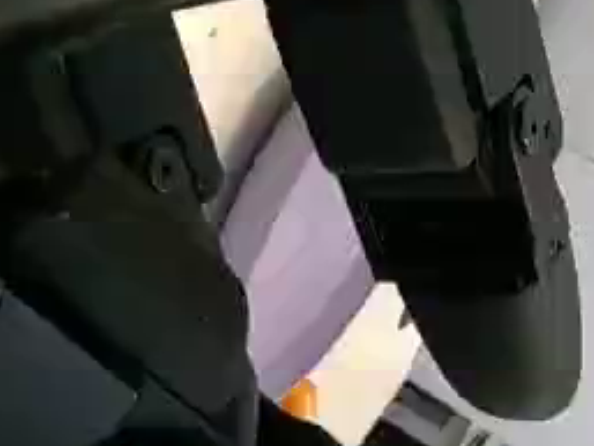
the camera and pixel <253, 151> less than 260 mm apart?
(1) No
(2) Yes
1
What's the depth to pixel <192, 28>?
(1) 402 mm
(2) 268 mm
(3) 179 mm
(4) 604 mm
2
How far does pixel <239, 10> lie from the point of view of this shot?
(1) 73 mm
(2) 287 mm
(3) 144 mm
2
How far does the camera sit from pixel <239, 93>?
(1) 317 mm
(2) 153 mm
1
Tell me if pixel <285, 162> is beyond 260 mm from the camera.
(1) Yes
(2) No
1
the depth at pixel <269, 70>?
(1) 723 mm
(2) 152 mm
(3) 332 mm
3
